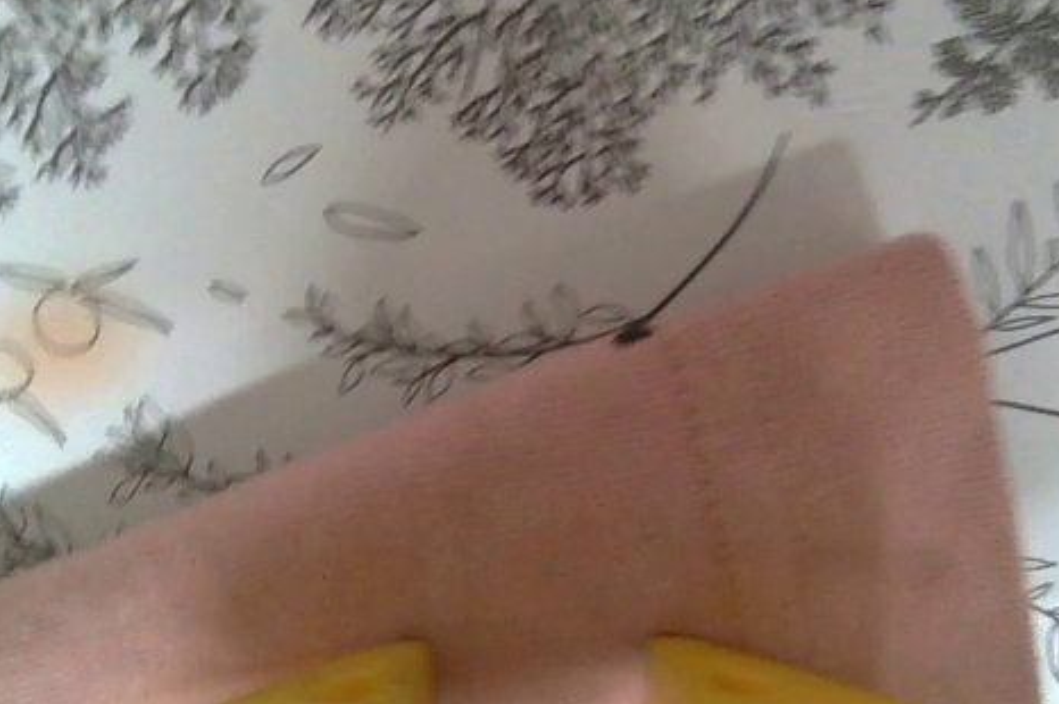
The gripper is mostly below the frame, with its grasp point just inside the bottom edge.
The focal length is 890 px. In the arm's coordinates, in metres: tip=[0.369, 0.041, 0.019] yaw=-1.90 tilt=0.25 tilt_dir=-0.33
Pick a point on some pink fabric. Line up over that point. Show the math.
Pink fabric: at (766, 478)
Going straight down, the gripper lands at: (540, 680)
Offset right in the picture ≈ 0.023 m
Offset up in the picture ≈ 0.023 m
Picture right, in the arm's axes = (cos(yaw), sin(yaw)) = (cos(-1.90), sin(-1.90)) = (-0.323, -0.946)
Picture up, in the arm's axes = (-sin(yaw), cos(yaw)) = (0.946, -0.323)
Move = offset right * picture right + offset up * picture up = 0.023 * (-0.323, -0.946) + 0.023 * (0.946, -0.323) = (0.014, -0.029) m
Goal = tip + move = (0.369, 0.041) + (0.014, -0.029) = (0.383, 0.012) m
Distance to move = sqrt(0.014^2 + (-0.029)^2) = 0.032 m
Already lined up (within 0.02 m)? 0.032 >= 0.02, so no
